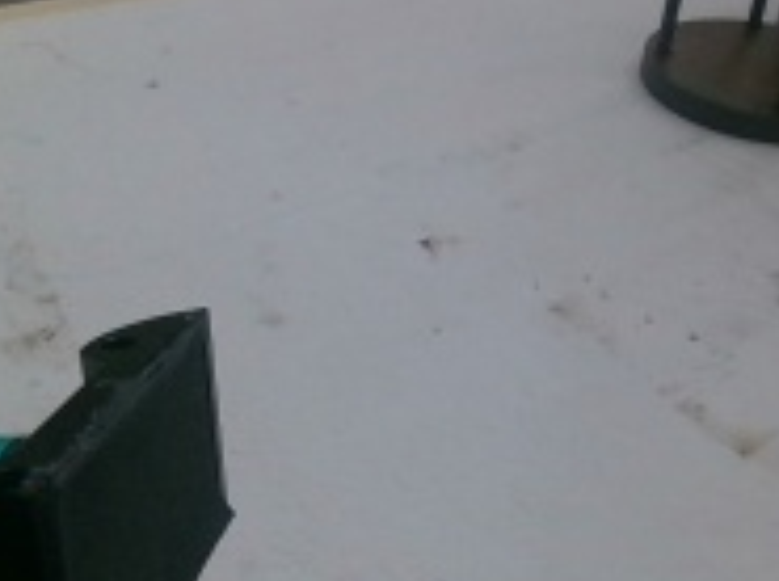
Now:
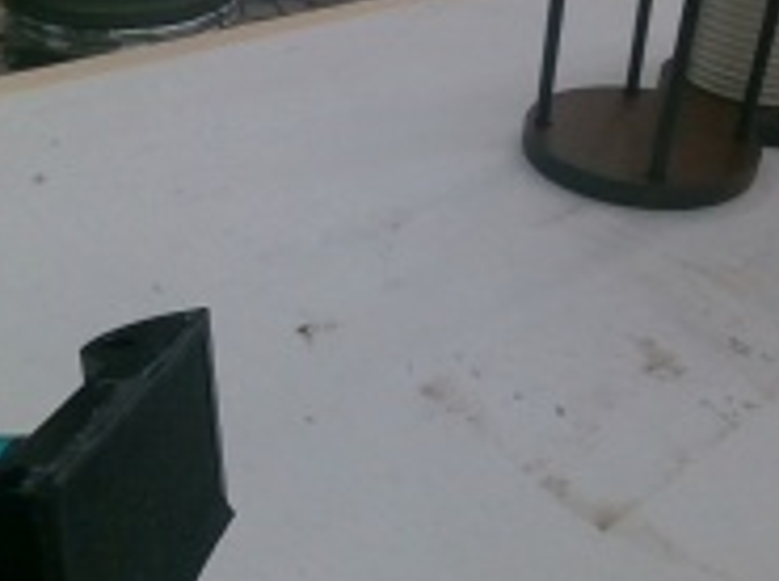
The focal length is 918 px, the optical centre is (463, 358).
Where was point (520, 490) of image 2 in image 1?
[656, 412]
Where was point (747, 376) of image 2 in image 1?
out of view
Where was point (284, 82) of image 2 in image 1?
[393, 2]
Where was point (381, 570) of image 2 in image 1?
[517, 481]
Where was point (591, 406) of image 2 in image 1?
[725, 334]
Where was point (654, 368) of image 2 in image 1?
out of view
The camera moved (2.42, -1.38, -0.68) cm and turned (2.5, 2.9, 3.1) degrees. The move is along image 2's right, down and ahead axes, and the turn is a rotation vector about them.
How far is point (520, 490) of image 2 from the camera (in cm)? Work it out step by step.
Same point in image 1: (656, 412)
Lens distortion: small
Corrected for the turn = (656, 412) rotated by (-2.5, -2.9, -3.1) degrees = (612, 442)
Disparity in x = 612 − 520 = 92 px
Pixels from centre = 612 − 463 = 149 px
Depth = (focal length × move right − pixels from centre × move ahead) / disparity = (918 × 2.42 − 149 × (-0.68)) / 92 = (2221.56 − (-101.32)) / 92 = 2322.88 / 92 = 25.2 cm
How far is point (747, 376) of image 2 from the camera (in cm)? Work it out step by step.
Same point in image 1: out of view, so can't triangulate
Depth by eye ≈ 29.8 cm
